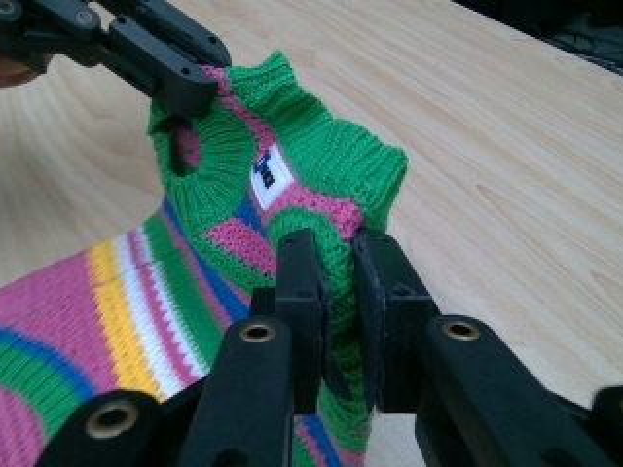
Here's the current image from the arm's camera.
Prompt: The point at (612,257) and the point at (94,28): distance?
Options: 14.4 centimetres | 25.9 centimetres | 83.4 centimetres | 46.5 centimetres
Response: 25.9 centimetres

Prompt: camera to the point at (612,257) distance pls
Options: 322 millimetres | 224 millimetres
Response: 224 millimetres

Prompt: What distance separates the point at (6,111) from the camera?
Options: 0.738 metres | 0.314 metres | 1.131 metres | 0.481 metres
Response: 0.314 metres

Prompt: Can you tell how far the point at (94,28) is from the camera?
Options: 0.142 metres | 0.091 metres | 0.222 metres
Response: 0.142 metres

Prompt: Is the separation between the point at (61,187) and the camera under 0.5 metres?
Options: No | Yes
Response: Yes

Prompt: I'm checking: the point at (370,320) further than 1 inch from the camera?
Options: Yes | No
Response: Yes

